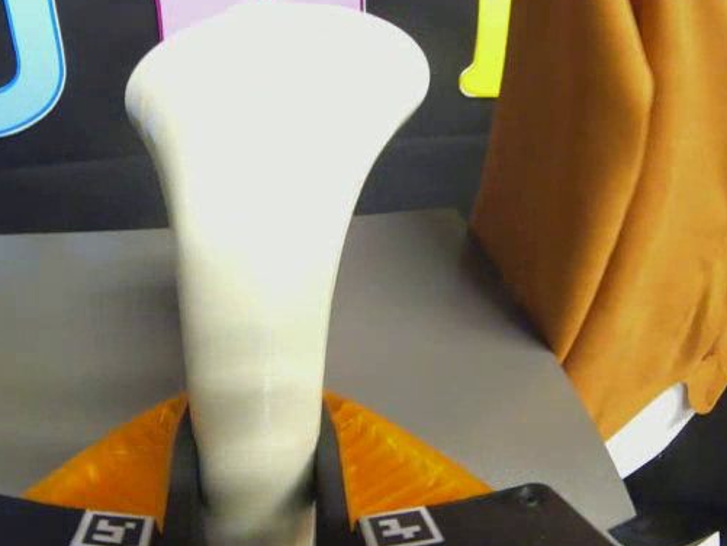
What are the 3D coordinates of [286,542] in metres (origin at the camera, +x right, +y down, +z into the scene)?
(-0.016, 0.092, 0.118)

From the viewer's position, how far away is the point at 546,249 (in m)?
0.26

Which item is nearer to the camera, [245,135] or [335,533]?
[335,533]

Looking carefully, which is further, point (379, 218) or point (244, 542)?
point (379, 218)

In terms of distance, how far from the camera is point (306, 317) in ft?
0.40

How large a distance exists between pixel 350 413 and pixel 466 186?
2.707ft

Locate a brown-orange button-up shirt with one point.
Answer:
(669, 93)

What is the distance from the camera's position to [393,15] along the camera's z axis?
61.9 centimetres

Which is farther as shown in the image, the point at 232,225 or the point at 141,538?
the point at 232,225

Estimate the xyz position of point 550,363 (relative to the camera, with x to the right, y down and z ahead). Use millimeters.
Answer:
(116, 66, 272)

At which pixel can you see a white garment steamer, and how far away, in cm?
(260, 235), 11.2 cm

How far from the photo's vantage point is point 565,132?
8.43 inches

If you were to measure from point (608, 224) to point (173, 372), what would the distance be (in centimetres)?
25.7

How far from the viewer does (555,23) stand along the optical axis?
0.18 meters

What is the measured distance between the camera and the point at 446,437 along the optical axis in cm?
23.0

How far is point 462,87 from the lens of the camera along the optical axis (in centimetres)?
73.9

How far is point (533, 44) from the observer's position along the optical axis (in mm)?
206

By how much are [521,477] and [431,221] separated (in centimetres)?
24.2

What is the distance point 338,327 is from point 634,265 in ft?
0.59
